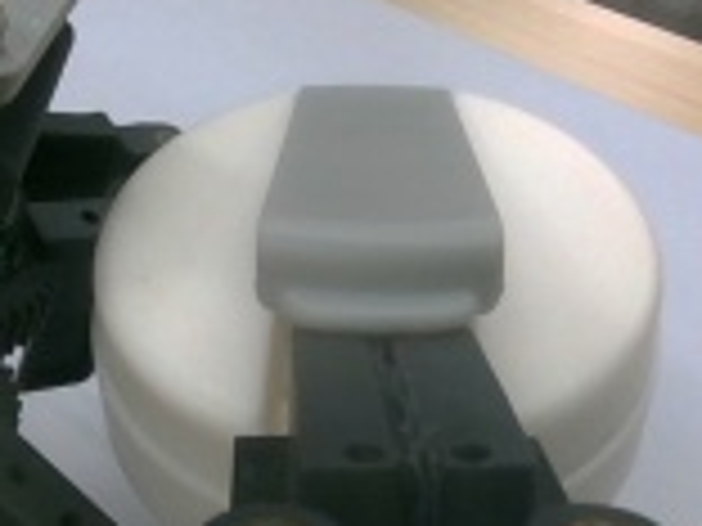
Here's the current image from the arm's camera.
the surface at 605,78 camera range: 0.429m
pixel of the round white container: 573,263
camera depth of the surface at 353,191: 0.109m
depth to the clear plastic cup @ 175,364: Clear plastic cup not visible
